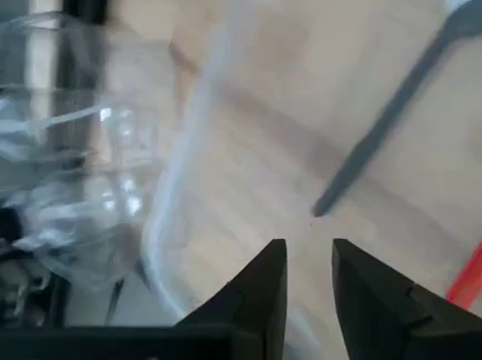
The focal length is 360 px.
For alignment with the grey brush handle near x=366, y=148, what lateral step should the arm take?
Roughly 2.2 inches right for the grey brush handle near x=366, y=148.
Checking: how far is the grey brush handle near x=366, y=148 from my camera right now?
It's 10.7 inches away.
